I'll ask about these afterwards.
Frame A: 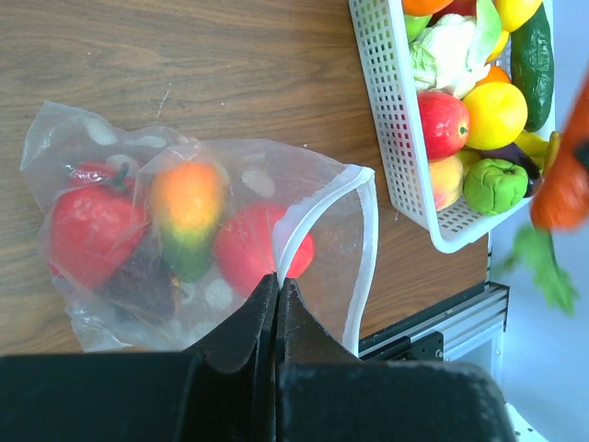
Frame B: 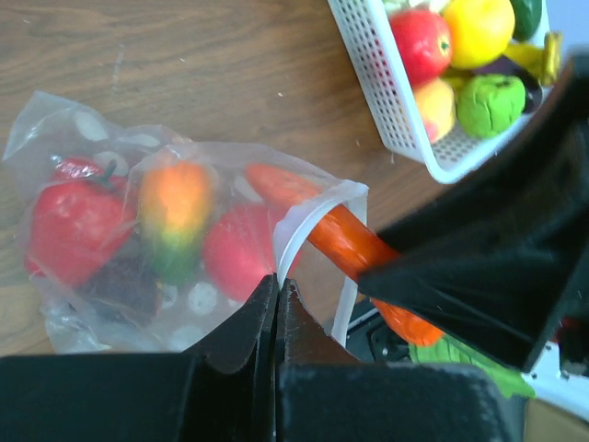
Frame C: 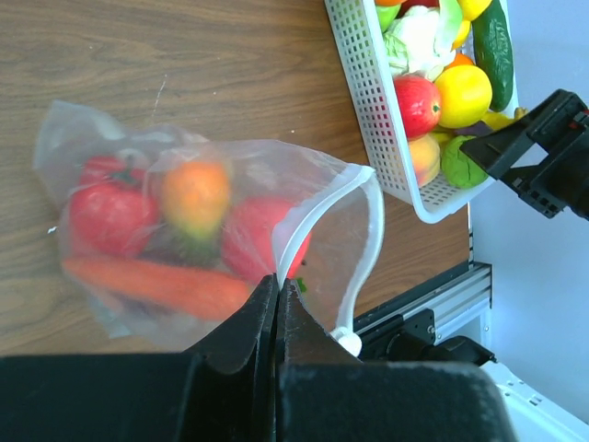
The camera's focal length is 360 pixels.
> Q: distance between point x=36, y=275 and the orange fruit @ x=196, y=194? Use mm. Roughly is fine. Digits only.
188
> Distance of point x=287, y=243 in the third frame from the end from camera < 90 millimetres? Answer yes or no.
No.
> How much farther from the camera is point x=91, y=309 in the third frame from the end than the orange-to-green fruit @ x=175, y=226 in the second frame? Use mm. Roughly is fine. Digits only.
39
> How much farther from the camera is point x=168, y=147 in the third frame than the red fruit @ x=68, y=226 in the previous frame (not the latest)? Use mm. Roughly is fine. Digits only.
48
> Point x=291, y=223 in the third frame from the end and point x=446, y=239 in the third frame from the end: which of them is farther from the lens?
point x=446, y=239 in the third frame from the end
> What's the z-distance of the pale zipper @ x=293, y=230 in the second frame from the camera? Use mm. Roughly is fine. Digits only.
141
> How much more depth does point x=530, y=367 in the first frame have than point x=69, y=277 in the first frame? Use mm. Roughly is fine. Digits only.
406
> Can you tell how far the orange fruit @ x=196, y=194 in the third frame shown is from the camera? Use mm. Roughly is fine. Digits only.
250
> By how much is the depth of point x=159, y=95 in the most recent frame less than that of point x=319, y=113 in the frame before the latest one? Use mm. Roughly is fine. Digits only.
64
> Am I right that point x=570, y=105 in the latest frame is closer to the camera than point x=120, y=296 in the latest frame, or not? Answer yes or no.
No.
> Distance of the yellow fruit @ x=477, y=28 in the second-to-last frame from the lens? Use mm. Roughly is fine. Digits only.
361
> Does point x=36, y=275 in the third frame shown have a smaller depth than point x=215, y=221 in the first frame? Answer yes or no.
No.
